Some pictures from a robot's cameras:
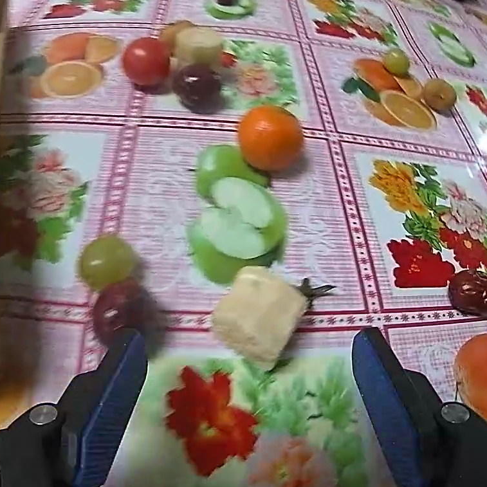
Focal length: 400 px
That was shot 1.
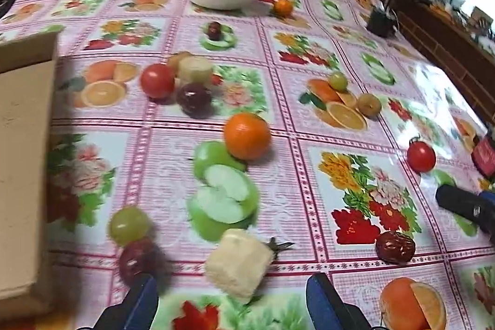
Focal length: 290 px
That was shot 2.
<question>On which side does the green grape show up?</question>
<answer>Left.</answer>
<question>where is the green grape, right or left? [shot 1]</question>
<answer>Left.</answer>
